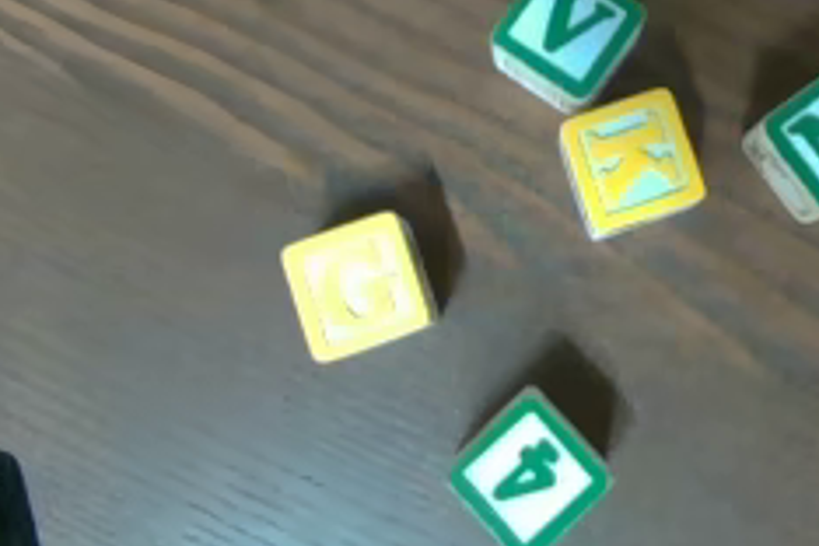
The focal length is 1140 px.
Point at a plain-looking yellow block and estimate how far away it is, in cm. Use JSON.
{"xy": [348, 267], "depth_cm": 28.2}
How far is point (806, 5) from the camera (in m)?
0.328
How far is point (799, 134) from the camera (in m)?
0.290
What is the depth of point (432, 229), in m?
0.314
